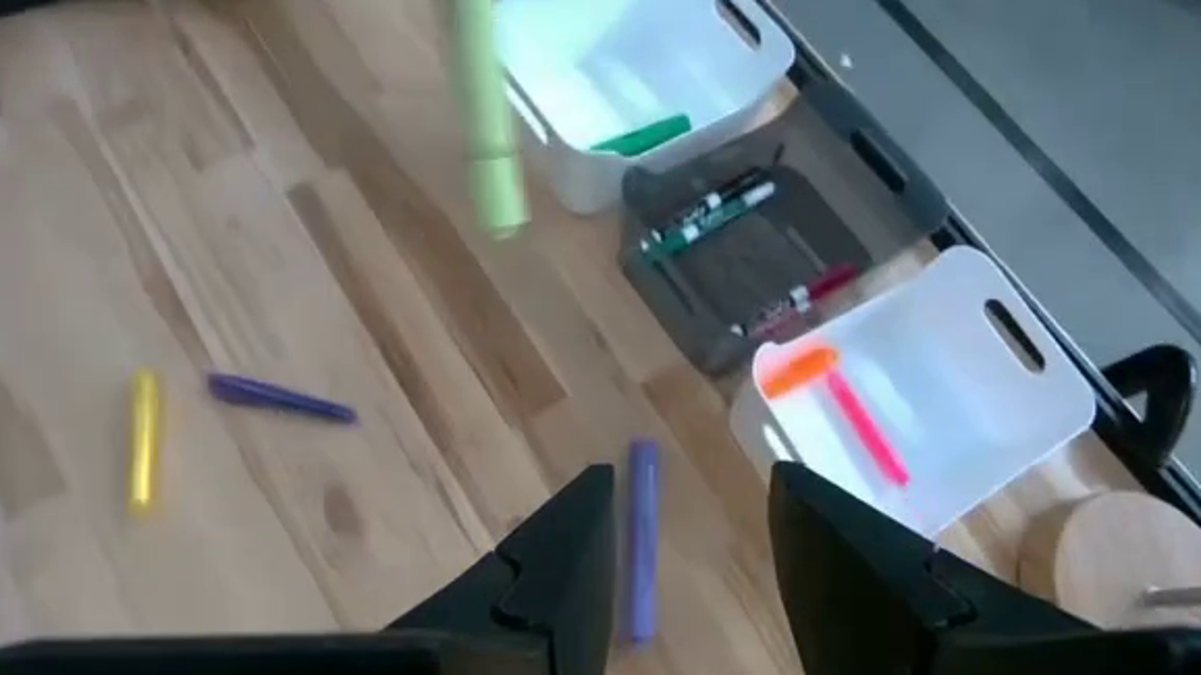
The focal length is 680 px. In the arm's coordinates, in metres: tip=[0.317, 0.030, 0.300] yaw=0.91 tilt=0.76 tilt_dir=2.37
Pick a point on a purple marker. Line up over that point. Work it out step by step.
Purple marker: pixel (638, 538)
Where the gripper would land: (593, 607)
Offset right in the picture ≈ 0.027 m
Offset up in the picture ≈ 0.040 m
Picture right, in the arm's axes = (cos(yaw), sin(yaw)) = (cos(0.91), sin(0.91)) = (0.614, 0.790)
Picture up, in the arm's axes = (-sin(yaw), cos(yaw)) = (-0.790, 0.614)
Move = offset right · picture right + offset up · picture up = 0.027 · (0.614, 0.790) + 0.040 · (-0.790, 0.614) = (-0.015, 0.046) m
Target = tip + move = (0.317, 0.030) + (-0.015, 0.046) = (0.302, 0.076) m
Length of the move = √((-0.015)² + 0.046²) = 0.048 m
Lined up before moving (within 0.02 m)? 0.048 ≥ 0.02, so no
